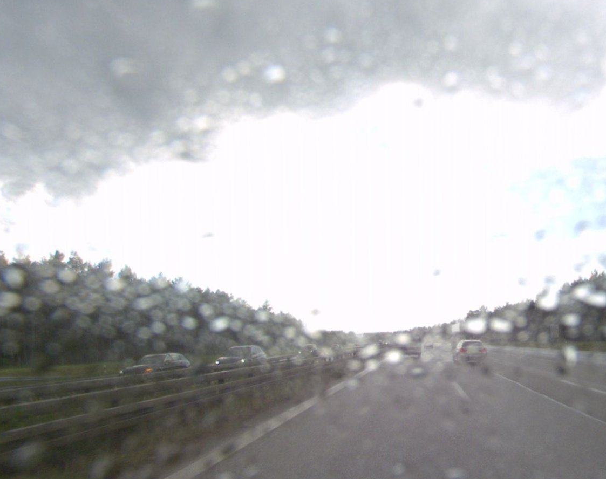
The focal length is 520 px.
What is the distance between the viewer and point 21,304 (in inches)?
2793

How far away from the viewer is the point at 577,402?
10.6 m

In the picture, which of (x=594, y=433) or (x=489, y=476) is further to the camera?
(x=594, y=433)

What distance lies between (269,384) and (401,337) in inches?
1230

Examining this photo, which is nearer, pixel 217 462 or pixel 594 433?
pixel 217 462

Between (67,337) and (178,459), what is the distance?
76437 mm

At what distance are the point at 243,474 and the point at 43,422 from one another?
2189 mm

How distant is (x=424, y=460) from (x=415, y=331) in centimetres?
3871

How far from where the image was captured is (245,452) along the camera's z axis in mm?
6931

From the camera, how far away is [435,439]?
7.19 m

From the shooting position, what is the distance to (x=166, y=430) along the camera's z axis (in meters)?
8.17

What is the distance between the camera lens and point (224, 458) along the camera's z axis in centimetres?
674

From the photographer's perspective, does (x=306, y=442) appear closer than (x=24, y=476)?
No

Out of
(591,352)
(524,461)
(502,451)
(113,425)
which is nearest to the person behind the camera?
(524,461)

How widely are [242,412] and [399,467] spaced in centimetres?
539

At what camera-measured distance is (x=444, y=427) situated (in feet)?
26.7

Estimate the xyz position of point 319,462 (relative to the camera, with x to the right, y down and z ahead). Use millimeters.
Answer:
(208, 2662, 6097)

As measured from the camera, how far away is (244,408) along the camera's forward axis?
10.9 meters

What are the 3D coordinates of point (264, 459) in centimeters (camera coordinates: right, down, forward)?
(-46, 273, 645)

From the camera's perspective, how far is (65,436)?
644 cm

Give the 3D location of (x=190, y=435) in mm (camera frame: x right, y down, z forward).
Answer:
(-1684, 3012, 8226)

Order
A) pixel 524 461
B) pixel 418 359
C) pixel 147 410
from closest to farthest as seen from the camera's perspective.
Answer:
1. pixel 524 461
2. pixel 147 410
3. pixel 418 359

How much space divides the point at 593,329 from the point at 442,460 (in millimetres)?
78568
